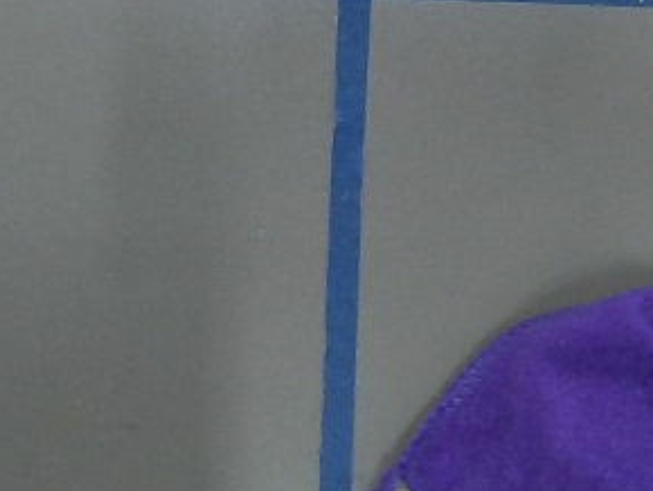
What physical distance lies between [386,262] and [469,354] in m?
0.037

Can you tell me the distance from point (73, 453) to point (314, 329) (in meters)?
0.082

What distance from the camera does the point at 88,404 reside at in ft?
1.036

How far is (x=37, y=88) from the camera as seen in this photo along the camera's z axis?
31.6cm

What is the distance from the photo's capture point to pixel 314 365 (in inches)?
12.39

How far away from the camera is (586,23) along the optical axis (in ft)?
1.029

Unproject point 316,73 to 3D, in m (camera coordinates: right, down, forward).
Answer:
(-0.003, -0.052, 0.314)

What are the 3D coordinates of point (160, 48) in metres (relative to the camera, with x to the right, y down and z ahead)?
(-0.050, -0.060, 0.315)

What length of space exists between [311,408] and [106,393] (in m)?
0.062

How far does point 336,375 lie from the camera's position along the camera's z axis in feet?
1.033

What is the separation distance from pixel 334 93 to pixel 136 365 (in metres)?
0.102

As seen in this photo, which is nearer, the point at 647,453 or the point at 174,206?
the point at 647,453

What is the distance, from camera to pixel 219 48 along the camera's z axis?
315mm

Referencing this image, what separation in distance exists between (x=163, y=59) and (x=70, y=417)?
112 mm

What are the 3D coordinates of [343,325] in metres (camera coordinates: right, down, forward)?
(0.005, 0.024, 0.315)

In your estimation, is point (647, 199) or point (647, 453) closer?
point (647, 453)

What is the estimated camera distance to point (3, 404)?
31.6cm

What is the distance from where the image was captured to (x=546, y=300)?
315 millimetres

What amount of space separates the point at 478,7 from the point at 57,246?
0.147m

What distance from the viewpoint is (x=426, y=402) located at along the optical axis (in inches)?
12.42
